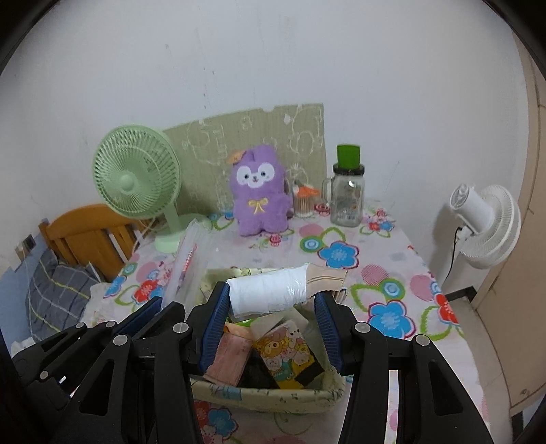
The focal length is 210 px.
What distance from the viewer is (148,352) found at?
0.207 feet

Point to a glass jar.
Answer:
(347, 198)

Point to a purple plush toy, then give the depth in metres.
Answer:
[260, 191], 0.461 metres

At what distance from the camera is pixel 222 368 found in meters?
0.190

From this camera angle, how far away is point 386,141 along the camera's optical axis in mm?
480

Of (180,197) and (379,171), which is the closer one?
(379,171)

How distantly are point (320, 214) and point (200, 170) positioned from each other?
1.163 ft

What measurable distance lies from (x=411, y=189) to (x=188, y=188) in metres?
0.690

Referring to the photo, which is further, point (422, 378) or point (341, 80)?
point (341, 80)

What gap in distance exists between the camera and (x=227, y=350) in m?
0.205

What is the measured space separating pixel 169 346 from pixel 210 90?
559mm

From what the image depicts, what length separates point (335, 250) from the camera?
0.410 m

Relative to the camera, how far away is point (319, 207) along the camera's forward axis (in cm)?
56.5

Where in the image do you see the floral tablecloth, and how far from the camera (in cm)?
[385,279], 32.2 cm

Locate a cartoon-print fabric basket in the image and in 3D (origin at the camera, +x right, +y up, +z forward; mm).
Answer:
[273,396], at (1, -124, 126)

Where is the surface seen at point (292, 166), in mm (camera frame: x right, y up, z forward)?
(56, 180, 543)

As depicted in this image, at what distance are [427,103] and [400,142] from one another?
0.547ft

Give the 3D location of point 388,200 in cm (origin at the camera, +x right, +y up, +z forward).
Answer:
(36.4, 10.3, 57.4)

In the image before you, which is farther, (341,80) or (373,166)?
(373,166)

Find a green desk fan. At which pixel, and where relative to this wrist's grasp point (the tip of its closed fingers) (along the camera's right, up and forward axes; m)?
[136, 180], offset (-0.260, 0.138, 0.205)

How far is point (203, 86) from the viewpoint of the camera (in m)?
0.420

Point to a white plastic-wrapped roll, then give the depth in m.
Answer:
(269, 290), 0.119 m

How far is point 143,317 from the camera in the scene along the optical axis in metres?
0.108
